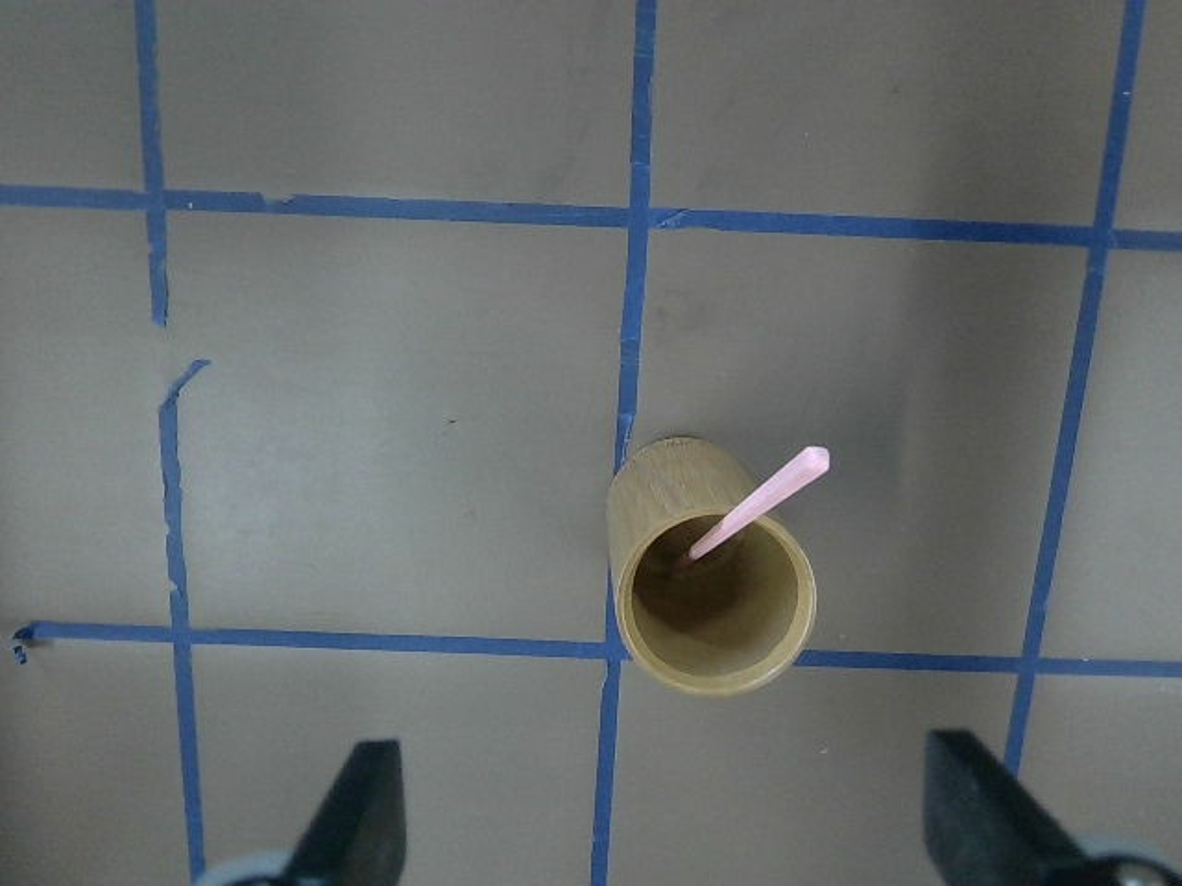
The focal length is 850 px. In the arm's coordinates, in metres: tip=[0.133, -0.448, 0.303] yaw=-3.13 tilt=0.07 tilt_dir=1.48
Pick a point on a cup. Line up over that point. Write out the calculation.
Cup: at (715, 622)
Going straight down, the gripper lands at: (624, 472)
Offset right in the picture ≈ 0.041 m
Offset up in the picture ≈ -0.064 m
Picture right, in the arm's axes = (cos(yaw), sin(yaw)) = (cos(-3.13), sin(-3.13)) = (-1.000, -0.012)
Picture up, in the arm's axes = (-sin(yaw), cos(yaw)) = (0.012, -1.000)
Move = offset right * picture right + offset up * picture up = 0.041 * (-1.000, -0.012) + (-0.064) * (0.012, -1.000) = (-0.042, 0.064) m
New position = tip + move = (0.133, -0.448) + (-0.042, 0.064) = (0.091, -0.384) m
Distance to move = sqrt((-0.042)^2 + 0.064^2) = 0.077 m
Lined up to begin with (within 0.02 m)? 0.077 >= 0.02, so no
